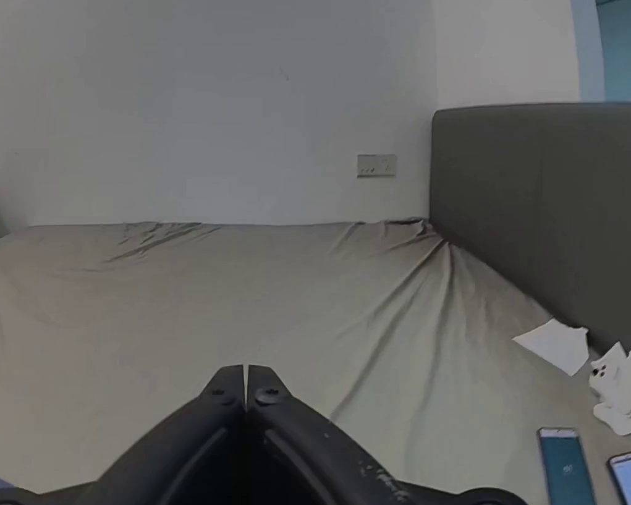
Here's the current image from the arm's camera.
What depth does the camera see the point at (x=448, y=84) at? Report lengths in m.
Answer:
I'd say 1.31 m.
The point at (x=295, y=101) vs the point at (x=460, y=421): is the first one farther from the camera? Yes or no?
Answer:
Yes.
Quick one: depth of the point at (x=509, y=439)? Report lengths in m.
Answer:
Estimated at 0.44 m.
